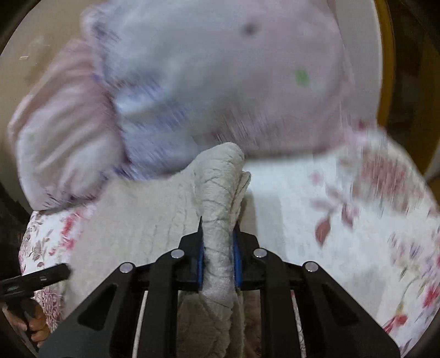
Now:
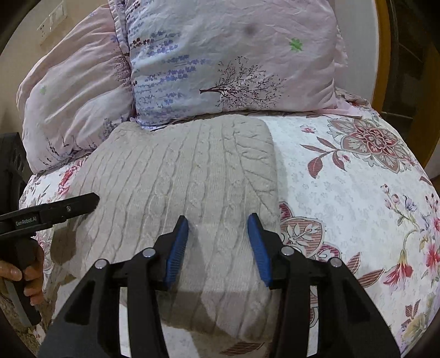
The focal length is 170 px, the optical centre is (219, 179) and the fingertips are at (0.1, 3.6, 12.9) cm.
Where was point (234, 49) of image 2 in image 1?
[229, 89]
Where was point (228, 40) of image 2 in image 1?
[221, 77]
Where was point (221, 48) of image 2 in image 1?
[214, 89]
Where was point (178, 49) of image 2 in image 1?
[165, 94]
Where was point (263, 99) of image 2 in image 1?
[264, 141]
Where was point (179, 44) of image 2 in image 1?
[166, 87]
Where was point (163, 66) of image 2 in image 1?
[150, 113]
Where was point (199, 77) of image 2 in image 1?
[192, 125]
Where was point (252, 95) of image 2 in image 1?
[253, 139]
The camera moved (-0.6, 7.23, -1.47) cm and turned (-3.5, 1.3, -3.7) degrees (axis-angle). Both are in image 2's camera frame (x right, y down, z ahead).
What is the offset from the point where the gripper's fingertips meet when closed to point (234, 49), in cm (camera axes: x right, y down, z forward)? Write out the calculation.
In image 1: (229, 89)
Lens distortion: too large to triangulate
Depth ≈ 20.1 cm
Right of the camera ≈ 2.3 cm
Down from the camera ≈ -19.5 cm
From the fingertips = (right, down, depth) − fingertips = (2.3, -19.5, 20.1) − (0.1, 3.6, 12.9) = (2.2, -23.1, 7.2) cm
Would closing now pinch that exact spot? no
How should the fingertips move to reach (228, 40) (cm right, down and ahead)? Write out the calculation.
In image 1: (221, 77)
Lens distortion: too large to triangulate
Depth ≈ 19.0 cm
Right of the camera ≈ 1.3 cm
Down from the camera ≈ -20.8 cm
From the fingertips = (right, down, depth) − fingertips = (1.3, -20.8, 19.0) − (0.1, 3.6, 12.9) = (1.2, -24.4, 6.1) cm
Would closing now pinch that exact spot? no
